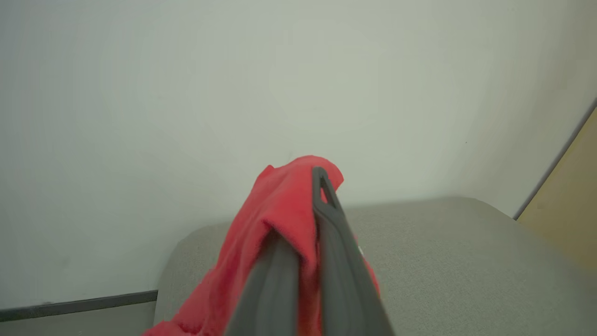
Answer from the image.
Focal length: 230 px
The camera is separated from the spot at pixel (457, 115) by 55.4 cm.
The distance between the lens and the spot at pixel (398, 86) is 47.6 cm.
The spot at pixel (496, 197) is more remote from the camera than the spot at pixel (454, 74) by 32.0 cm.
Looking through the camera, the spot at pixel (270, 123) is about 46.9 cm away.
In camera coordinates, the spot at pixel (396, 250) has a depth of 44.6 cm.
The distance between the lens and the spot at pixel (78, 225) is 49.5 cm.
